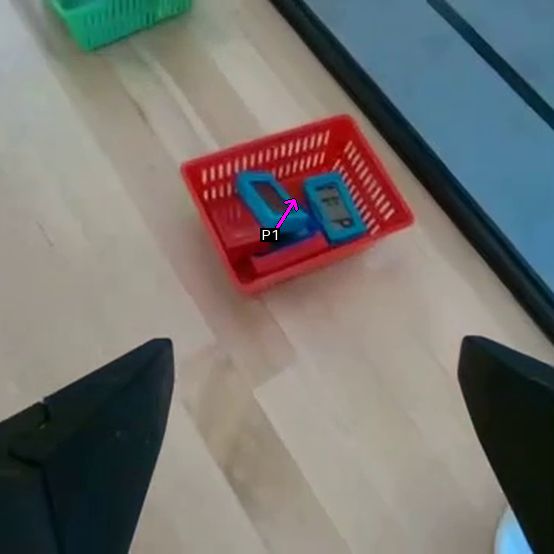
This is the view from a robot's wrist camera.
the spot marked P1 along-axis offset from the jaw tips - 336 mm
